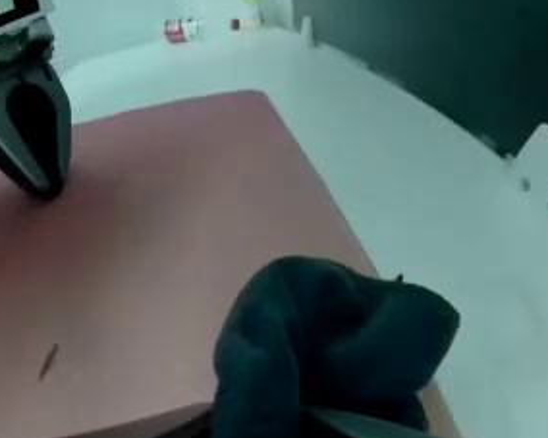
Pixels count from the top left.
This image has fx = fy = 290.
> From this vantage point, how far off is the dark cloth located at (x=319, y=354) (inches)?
3.9 inches
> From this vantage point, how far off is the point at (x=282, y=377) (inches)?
3.5 inches
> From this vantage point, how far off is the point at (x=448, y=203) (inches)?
7.9 inches
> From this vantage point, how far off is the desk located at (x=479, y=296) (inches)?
5.7 inches
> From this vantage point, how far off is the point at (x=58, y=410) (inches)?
3.9 inches
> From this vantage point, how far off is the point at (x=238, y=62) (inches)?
19.1 inches
